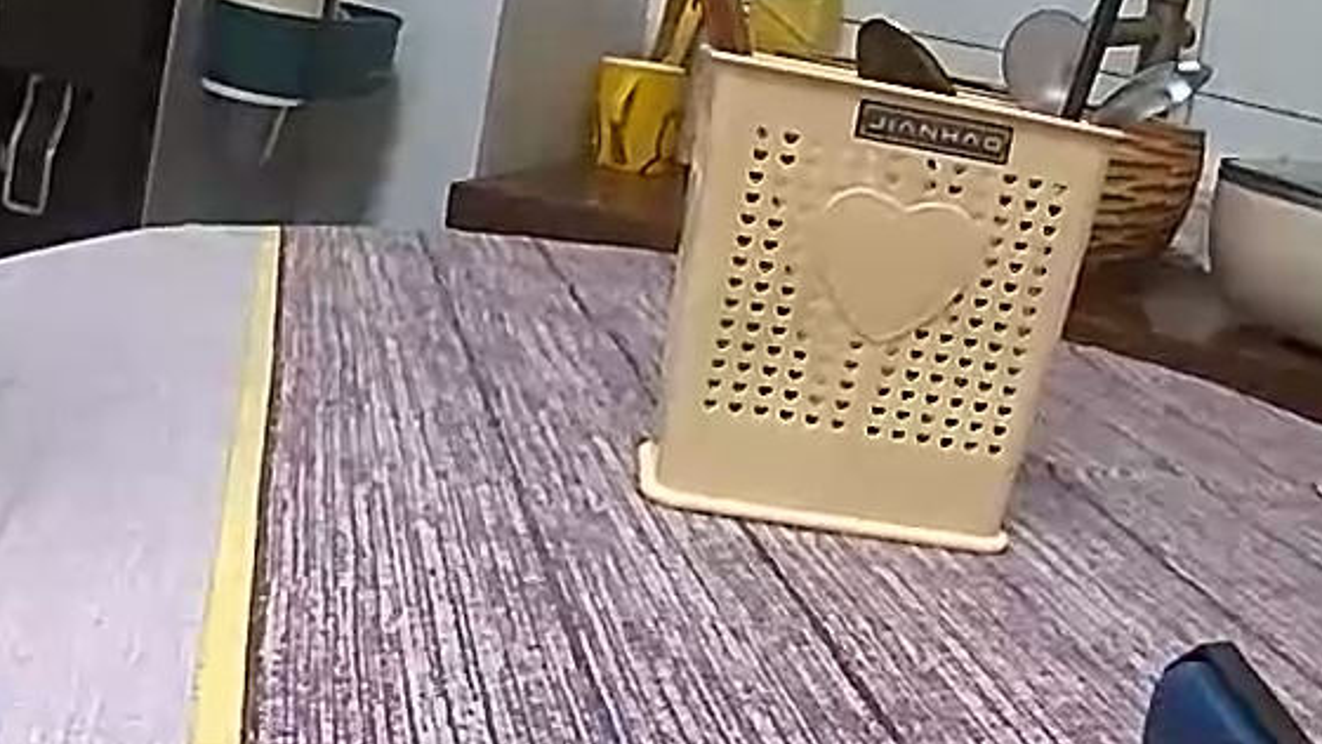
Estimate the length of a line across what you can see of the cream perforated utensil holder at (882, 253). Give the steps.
Physical span ≈ 13.4 cm
Opposite edges: (677, 275), (1059, 331)
Apparent span = √((1059 − 677)² + (331 − 275)²) = 386 px
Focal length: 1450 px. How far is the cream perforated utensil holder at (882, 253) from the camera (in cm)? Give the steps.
Distance = focal length × physical span / apparent span = 1450 × 13.4 / 386 = 50.3 cm
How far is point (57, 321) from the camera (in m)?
0.57
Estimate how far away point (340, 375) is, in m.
0.57
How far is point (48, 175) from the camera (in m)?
1.05
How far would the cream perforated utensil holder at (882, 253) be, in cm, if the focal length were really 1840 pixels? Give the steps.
Distance = focal length × physical span / apparent span = 1840 × 13.4 / 386 = 63.9 cm
